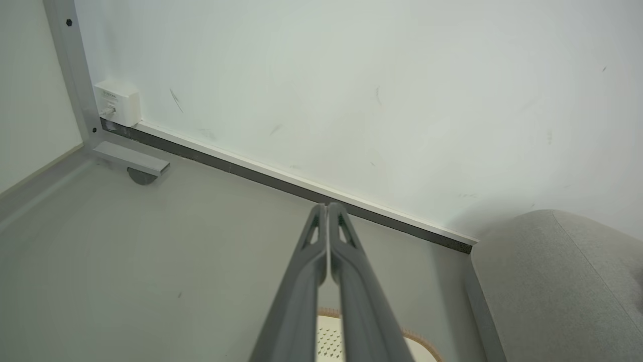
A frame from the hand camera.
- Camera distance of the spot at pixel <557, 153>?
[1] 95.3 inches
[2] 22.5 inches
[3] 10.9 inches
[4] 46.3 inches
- 2
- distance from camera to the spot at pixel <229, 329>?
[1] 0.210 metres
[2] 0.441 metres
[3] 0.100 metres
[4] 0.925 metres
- 2
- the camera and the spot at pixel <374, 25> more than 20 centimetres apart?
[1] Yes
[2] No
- 1
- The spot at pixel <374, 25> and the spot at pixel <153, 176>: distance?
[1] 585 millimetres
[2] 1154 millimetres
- 1
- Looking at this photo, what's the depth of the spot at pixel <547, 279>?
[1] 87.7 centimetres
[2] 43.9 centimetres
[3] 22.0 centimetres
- 2
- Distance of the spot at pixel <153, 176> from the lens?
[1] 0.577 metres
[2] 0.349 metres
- 1
